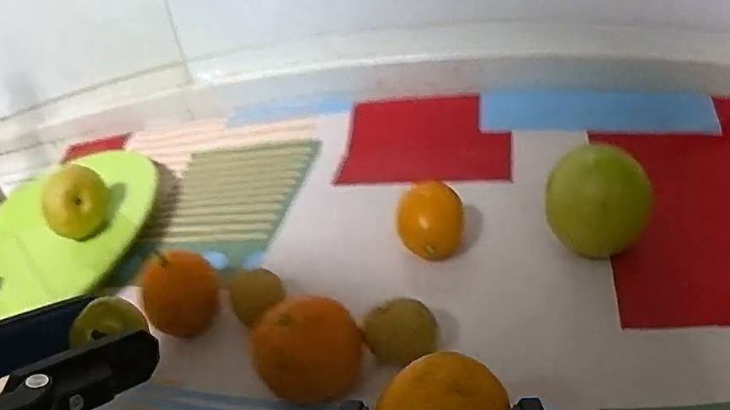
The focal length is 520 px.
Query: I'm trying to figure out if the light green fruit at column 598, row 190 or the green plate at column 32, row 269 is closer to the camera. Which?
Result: light green fruit
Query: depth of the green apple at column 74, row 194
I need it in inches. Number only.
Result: 10.5
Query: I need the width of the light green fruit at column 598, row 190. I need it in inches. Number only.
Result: 1.8
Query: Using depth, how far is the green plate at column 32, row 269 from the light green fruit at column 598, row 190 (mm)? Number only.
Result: 349
